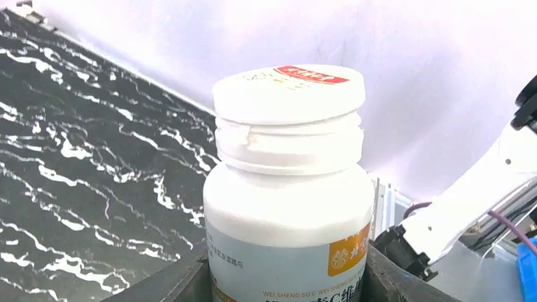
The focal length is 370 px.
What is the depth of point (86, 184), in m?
0.51
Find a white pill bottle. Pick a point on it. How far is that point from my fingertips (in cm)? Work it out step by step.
Where the fingertips would meet: pixel (286, 244), depth ≈ 14.9 cm
White pill bottle: pixel (287, 186), depth ≈ 8.8 cm
Forward = object depth - fingertip depth = 8.8 - 14.9 = -6.1 cm
Right of the fingertips ≈ 0.1 cm
Down from the fingertips ≈ -2.1 cm
Distance = √(forward² + right² + down²) = √((-6.1)² + 0.1² + (-2.1)²) = 6.5 cm
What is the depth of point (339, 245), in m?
0.09
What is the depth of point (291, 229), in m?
0.09
